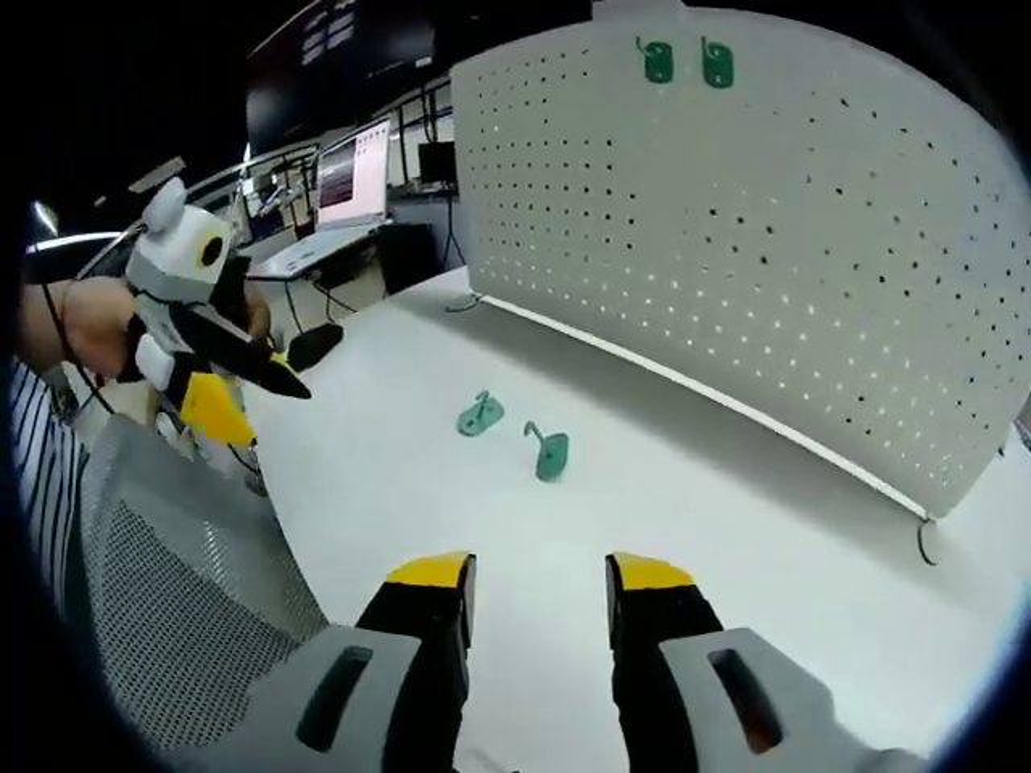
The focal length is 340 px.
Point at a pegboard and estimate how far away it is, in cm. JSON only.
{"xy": [803, 234], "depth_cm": 17.9}
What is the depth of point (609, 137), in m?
0.244
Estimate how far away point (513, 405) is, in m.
0.322
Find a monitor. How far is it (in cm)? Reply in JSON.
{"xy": [351, 165], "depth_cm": 56.0}
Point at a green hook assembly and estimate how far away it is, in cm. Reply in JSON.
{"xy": [485, 414], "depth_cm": 30.3}
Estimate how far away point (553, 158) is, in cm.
29.5
